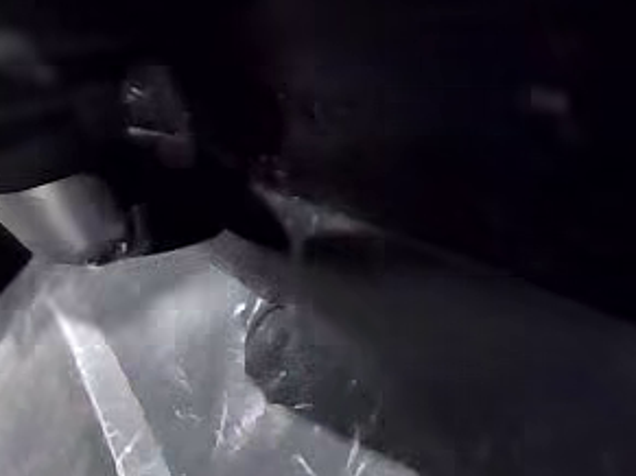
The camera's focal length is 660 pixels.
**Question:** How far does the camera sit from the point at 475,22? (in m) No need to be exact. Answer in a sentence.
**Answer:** The point at 475,22 sits 0.06 m from the camera.

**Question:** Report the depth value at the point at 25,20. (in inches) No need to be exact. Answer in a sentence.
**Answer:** The range from the camera to the point at 25,20 is 2 in.

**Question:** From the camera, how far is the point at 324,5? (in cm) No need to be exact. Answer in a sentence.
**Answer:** The distance from the camera to the point at 324,5 is 6 cm.

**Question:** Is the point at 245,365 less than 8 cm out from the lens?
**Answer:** No

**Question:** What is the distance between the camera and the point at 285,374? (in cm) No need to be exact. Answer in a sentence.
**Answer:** The depth of the point at 285,374 is 9 cm.

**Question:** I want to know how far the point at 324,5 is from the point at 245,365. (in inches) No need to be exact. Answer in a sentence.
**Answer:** In the real scene, the point at 324,5 and the point at 245,365 are separated by 3 in, point to point.

